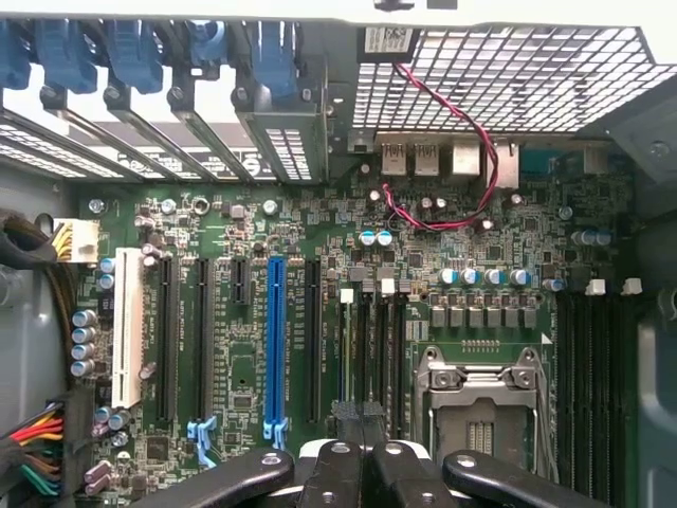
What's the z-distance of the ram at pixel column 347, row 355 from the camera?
23.4 centimetres.
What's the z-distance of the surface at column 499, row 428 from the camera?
23.3 centimetres.
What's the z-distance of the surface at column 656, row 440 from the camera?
22.6 centimetres.
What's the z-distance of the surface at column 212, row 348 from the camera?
23.4 centimetres.
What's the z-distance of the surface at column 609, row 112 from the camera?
18.0 centimetres.
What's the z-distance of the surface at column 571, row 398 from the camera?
23.4 centimetres.
